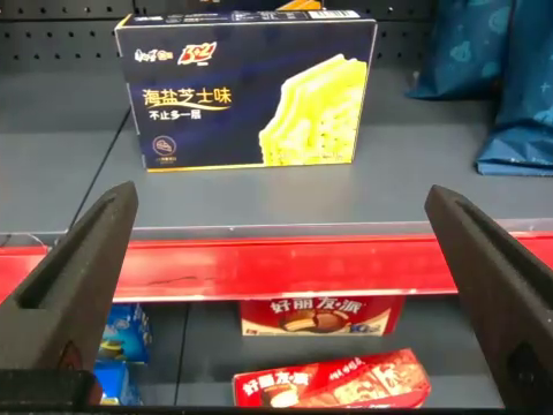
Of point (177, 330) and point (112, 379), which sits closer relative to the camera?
point (112, 379)

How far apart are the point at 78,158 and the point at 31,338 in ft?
0.903

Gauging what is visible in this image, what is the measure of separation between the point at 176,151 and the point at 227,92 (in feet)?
0.198

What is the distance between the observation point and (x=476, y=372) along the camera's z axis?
1.937ft

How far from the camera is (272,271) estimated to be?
0.254 metres

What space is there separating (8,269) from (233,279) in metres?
0.145

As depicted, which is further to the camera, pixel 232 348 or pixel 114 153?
pixel 232 348

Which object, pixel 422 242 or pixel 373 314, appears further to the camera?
pixel 373 314

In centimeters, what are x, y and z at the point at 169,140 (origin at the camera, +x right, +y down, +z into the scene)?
(-8.2, -5.2, 28.6)

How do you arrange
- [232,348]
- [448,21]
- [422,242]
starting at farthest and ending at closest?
[232,348], [448,21], [422,242]

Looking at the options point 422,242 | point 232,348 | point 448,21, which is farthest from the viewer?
point 232,348

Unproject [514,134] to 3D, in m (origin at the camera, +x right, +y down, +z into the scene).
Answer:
(0.186, -0.058, 0.304)

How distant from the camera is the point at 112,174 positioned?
288mm

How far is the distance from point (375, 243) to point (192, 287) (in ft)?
0.409

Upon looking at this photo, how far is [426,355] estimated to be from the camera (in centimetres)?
60.4

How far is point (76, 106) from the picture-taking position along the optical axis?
379 millimetres

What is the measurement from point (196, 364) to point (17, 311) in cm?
55.4

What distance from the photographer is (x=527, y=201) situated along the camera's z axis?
274mm

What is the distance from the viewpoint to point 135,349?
54.5cm

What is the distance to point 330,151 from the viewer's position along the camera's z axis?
1.018ft

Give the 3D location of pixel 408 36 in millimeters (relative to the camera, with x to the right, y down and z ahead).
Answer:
(169, -221, 494)

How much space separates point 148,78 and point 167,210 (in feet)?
0.307

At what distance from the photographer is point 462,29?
0.378 meters
